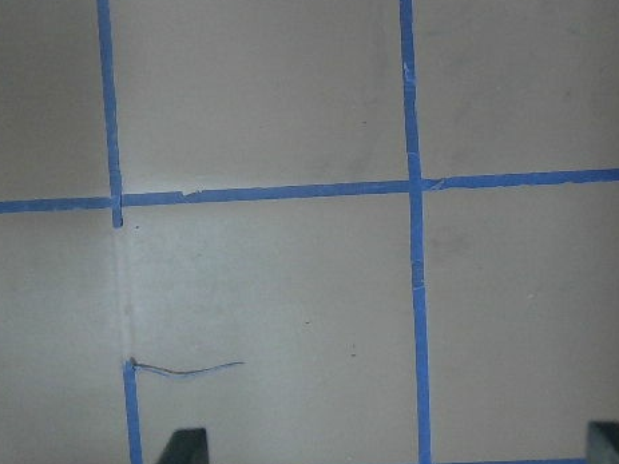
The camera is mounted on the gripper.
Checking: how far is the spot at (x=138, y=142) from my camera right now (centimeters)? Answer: 51.1
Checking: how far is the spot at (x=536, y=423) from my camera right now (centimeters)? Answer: 51.0
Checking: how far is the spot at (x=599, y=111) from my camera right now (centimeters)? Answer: 47.4
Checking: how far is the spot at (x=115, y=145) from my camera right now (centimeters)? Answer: 51.3
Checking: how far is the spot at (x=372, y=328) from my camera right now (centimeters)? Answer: 51.3
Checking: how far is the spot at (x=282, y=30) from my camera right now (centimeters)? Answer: 48.8
